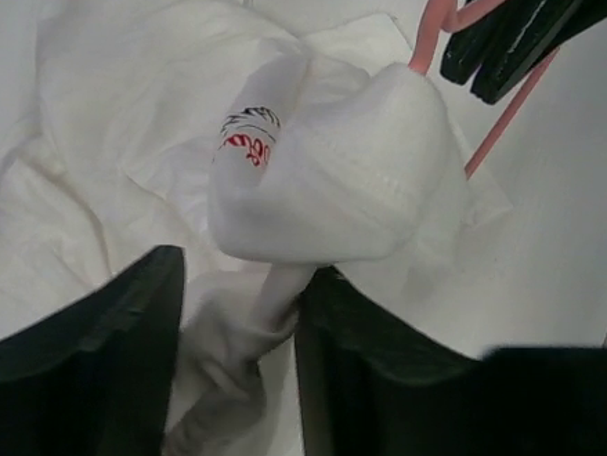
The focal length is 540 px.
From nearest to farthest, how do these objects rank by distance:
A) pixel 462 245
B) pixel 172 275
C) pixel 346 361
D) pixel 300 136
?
pixel 346 361 → pixel 300 136 → pixel 172 275 → pixel 462 245

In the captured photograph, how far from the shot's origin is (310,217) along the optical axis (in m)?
0.105

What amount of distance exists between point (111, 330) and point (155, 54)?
1.184 feet

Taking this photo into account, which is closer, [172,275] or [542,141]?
[172,275]

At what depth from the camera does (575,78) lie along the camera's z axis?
41.0 cm

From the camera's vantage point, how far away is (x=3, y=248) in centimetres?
41.4

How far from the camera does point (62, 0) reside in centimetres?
40.0

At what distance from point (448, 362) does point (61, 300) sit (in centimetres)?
39.9

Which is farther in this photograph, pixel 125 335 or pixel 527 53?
pixel 527 53

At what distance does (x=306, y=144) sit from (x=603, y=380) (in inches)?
2.82

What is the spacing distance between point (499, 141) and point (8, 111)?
0.390 metres

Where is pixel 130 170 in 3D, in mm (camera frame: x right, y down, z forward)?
(-128, -43, 391)

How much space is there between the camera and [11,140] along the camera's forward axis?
42.1 cm

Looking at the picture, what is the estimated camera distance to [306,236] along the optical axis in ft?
0.356

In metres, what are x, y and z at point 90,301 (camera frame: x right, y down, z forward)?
(-0.039, 0.014, 0.097)

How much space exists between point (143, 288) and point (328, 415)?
45mm

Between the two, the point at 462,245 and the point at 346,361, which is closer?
the point at 346,361

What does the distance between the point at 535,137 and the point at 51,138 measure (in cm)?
35.8

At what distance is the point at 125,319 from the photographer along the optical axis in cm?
9.0

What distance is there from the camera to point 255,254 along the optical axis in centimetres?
11.7

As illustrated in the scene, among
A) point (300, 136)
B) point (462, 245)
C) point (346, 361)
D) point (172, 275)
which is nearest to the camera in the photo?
point (346, 361)

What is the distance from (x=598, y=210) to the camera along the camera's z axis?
40.5cm

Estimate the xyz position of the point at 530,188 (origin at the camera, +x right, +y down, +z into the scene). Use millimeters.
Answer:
(164, -29, 407)
